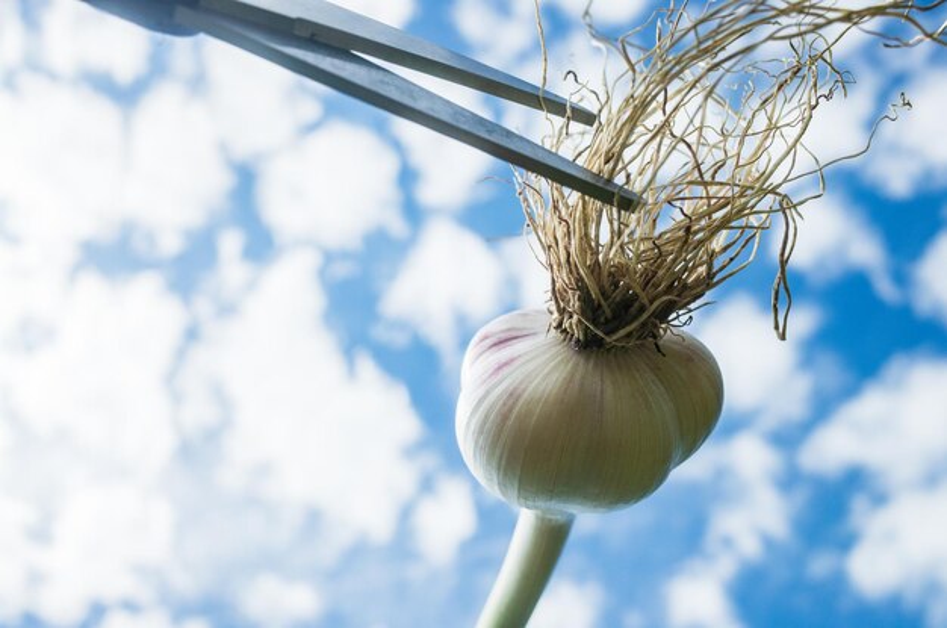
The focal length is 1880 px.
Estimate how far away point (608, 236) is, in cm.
38.6
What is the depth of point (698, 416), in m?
0.39
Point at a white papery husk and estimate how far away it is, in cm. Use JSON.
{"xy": [581, 413], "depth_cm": 37.8}
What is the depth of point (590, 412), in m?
0.38
